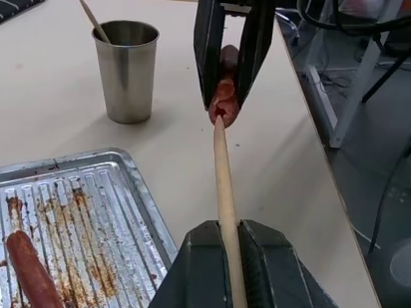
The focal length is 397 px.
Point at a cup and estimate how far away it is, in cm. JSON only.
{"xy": [128, 69], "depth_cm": 38.4}
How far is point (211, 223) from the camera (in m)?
0.09
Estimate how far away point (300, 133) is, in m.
0.43
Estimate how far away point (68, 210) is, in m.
0.31
